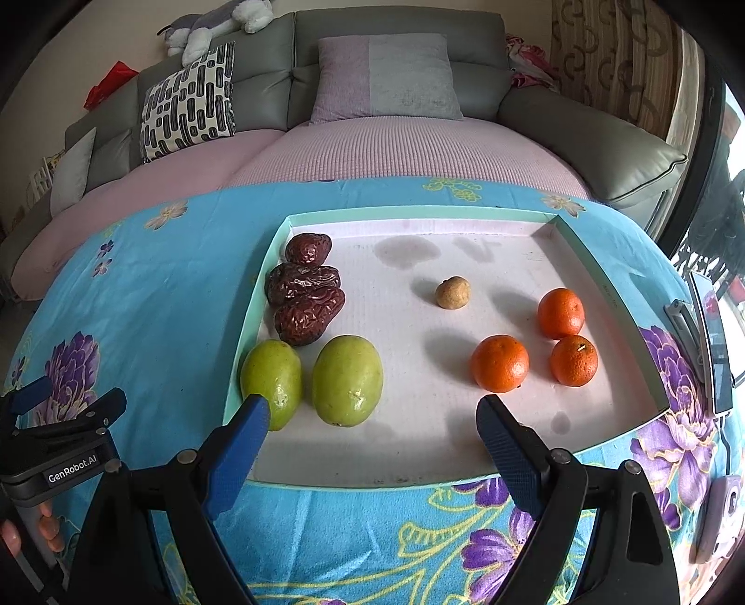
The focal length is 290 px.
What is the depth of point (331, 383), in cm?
13.6
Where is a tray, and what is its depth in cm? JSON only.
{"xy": [391, 257], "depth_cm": 24.4}
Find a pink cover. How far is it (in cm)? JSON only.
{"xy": [358, 148], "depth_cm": 43.5}
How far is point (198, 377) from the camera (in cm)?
17.8
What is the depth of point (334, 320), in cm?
20.3
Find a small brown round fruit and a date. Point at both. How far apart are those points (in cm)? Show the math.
Small brown round fruit: at (454, 292), depth ≈ 19.5 cm
Date: at (303, 318), depth ≈ 17.4 cm
Gap in the image plane ≈ 10.2 cm
Depth gap = 19.5 - 17.4 = 2.1 cm
Total distance = √(gap in the image plane² + depth gap²) = √(10.2² + 2.1²) = 10.4 cm
